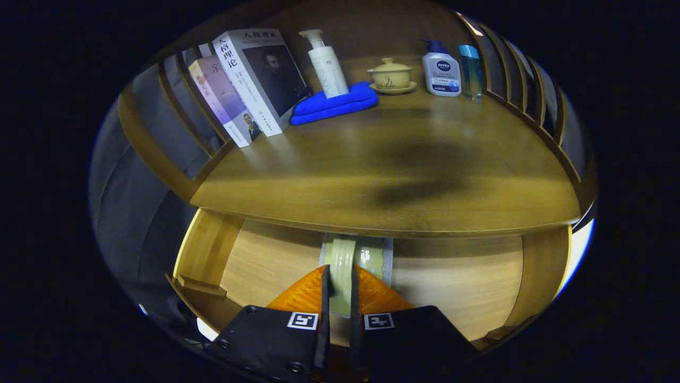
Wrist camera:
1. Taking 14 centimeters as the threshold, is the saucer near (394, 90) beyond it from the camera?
yes
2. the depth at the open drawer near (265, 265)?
Somewhere near 22.6 centimeters.
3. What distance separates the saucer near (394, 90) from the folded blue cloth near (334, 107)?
Straight line: 10.9 centimeters.
